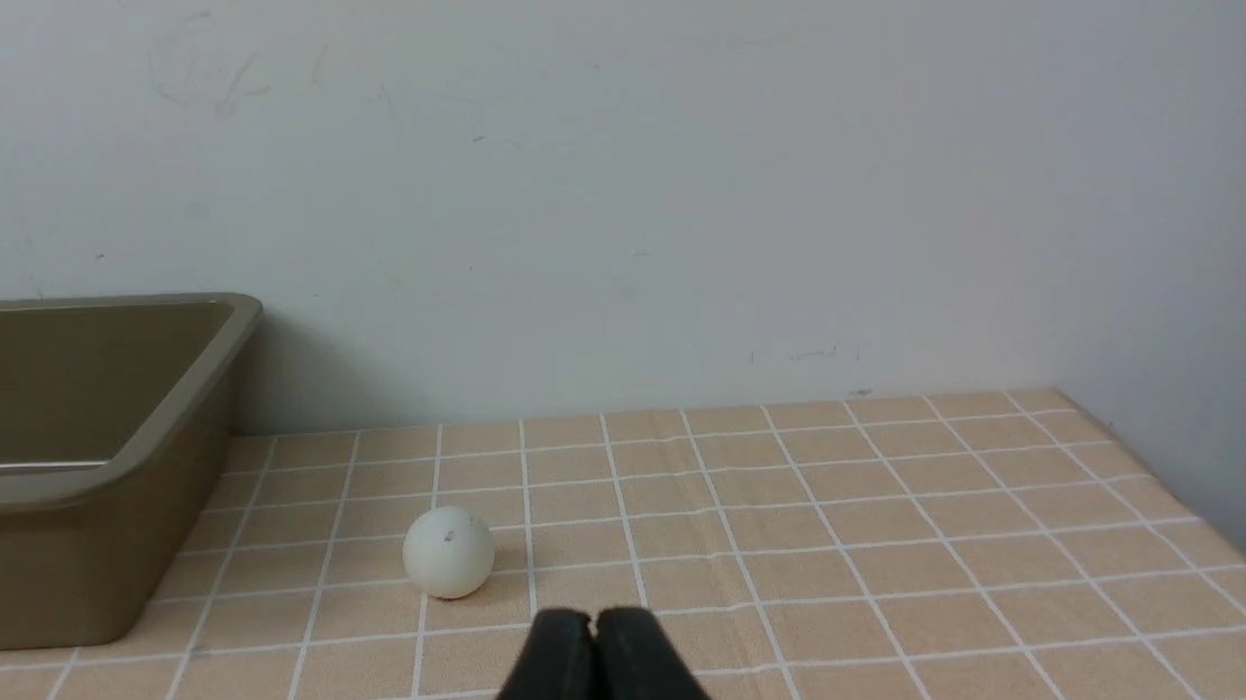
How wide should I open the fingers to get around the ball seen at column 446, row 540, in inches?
1.5 in.
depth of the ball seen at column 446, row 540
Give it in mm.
424 mm.
